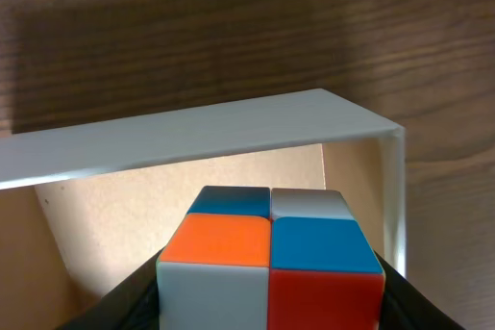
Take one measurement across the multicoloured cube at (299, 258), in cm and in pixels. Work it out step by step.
Actual span ≈ 5.1 cm
Edges: (159, 258), (376, 258)
Apparent span = 376 − 159 = 217 px
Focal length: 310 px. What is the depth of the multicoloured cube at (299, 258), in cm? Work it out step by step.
Distance from the camera = focal length × actual span ÷ apparent span = 310 × 5.1 ÷ 217 = 7.3 cm
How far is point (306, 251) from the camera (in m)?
0.075
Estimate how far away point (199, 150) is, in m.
0.093
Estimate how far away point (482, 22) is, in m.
0.183
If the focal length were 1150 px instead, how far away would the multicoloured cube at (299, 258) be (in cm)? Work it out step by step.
Distance from the camera = focal length × actual span ÷ apparent span = 1150 × 5.1 ÷ 217 = 27.0 cm
